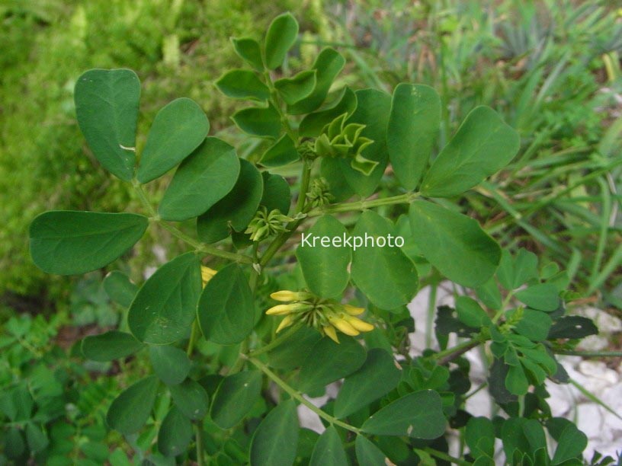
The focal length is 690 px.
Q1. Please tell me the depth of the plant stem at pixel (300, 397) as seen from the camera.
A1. 14.2 centimetres

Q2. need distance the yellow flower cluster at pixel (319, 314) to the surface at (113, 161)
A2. 4.8 centimetres

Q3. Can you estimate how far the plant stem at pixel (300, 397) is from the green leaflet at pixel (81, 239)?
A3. 5.5 centimetres

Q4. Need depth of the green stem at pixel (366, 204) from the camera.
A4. 12.6 centimetres

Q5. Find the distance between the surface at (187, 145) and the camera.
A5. 12.5 centimetres

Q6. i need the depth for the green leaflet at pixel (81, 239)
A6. 12.2 centimetres

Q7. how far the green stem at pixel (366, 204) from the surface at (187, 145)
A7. 3.4 centimetres

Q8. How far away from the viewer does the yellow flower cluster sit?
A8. 13.1 centimetres

